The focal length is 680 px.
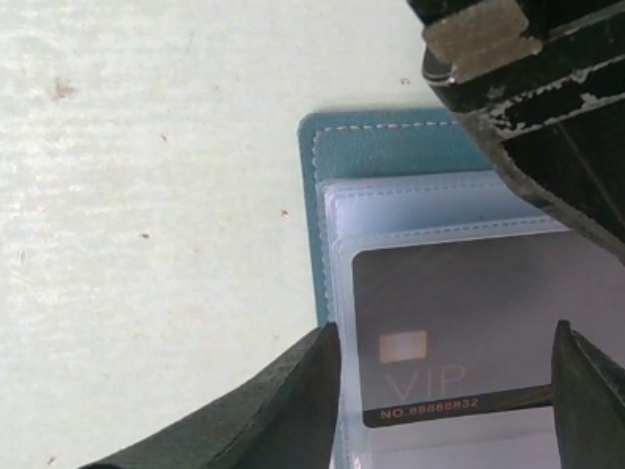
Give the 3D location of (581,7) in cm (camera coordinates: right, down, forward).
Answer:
(2.4, -2.1, 5.9)

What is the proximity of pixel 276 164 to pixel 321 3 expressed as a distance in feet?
0.125

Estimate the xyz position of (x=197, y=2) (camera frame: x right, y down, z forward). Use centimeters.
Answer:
(-2.4, -5.1, 15.9)

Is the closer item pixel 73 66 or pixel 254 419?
pixel 254 419

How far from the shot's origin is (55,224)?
173 mm

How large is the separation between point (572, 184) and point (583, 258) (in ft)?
0.240

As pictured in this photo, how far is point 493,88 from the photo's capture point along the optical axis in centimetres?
6.7

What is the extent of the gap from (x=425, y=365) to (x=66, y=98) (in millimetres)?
102

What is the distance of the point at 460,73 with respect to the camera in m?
0.066

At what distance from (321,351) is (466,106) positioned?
68mm

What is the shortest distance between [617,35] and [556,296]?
0.109 meters

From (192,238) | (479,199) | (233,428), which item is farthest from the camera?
(192,238)

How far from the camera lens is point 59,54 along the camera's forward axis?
0.163 metres

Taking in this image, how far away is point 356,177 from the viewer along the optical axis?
15.8 cm

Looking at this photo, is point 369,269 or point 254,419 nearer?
point 254,419

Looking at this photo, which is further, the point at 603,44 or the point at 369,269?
the point at 369,269

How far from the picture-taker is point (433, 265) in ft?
0.510

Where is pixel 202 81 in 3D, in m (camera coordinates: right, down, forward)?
(-0.024, -0.035, 0.163)

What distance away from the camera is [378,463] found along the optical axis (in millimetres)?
169

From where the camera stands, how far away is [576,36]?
60 mm

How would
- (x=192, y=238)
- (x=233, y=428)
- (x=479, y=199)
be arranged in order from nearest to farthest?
(x=233, y=428) < (x=479, y=199) < (x=192, y=238)

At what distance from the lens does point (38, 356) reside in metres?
0.182
